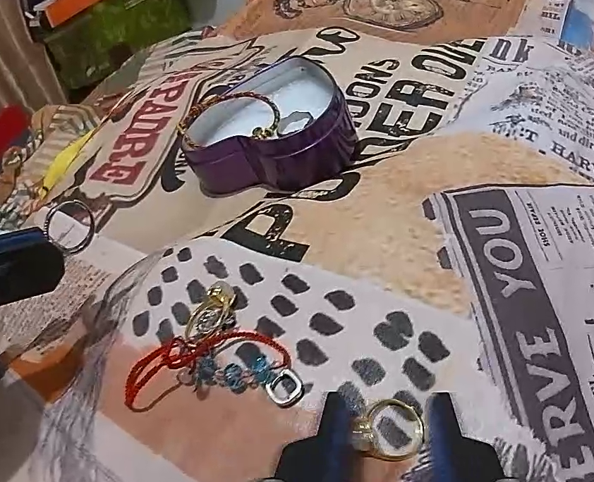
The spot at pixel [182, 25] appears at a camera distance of 1647 millimeters.
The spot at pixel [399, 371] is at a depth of 123 millimeters.
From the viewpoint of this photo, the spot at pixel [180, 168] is 295 millimeters away.
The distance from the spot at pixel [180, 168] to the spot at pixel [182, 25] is 1662 millimeters.
